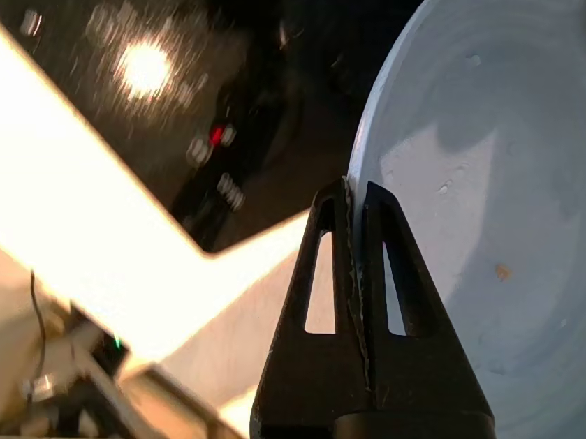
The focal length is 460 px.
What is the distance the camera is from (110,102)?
0.795 ft

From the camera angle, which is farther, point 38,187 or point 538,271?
point 38,187

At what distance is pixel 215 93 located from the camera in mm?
245

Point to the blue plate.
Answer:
(527, 225)

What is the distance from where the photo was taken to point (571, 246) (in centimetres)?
21.3

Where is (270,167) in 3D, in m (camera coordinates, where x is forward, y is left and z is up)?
(0.276, 0.013, 0.032)

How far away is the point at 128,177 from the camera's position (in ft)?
0.89

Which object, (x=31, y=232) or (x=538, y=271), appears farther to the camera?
(x=31, y=232)

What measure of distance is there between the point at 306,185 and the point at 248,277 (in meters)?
0.09

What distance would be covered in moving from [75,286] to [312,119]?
0.668 feet

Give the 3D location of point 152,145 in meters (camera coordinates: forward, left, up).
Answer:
(0.260, 0.080, 0.042)

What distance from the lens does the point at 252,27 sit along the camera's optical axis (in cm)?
22.6

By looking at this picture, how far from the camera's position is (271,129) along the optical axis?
26.1 centimetres

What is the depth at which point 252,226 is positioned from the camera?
0.30 metres

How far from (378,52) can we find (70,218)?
21.0cm

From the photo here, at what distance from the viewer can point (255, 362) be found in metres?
0.39

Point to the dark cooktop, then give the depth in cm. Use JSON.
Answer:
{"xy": [248, 86], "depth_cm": 24.4}

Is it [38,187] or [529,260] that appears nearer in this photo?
[529,260]
